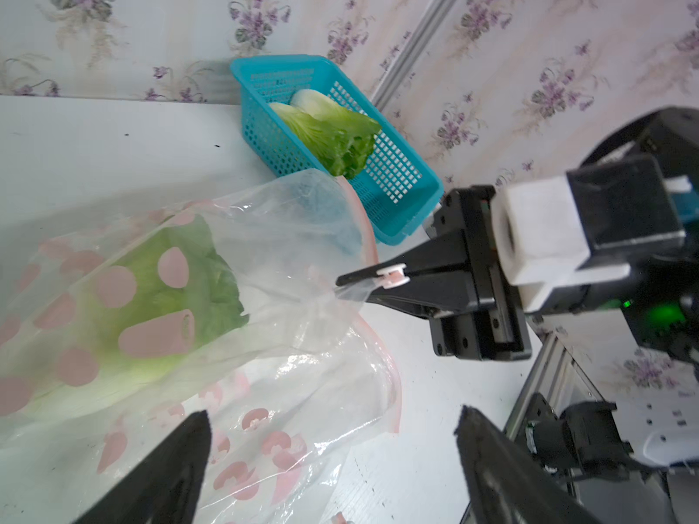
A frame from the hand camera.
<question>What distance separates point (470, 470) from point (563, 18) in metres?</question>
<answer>0.803</answer>
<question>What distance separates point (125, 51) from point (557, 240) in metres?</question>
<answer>0.555</answer>
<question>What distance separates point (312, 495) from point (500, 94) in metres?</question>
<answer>0.800</answer>
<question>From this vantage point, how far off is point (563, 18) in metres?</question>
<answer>0.587</answer>
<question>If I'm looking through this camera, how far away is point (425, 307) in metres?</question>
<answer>0.203</answer>
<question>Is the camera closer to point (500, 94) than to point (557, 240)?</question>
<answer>no</answer>
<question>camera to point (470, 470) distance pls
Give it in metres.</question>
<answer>0.092</answer>
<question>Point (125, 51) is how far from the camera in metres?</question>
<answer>0.396</answer>
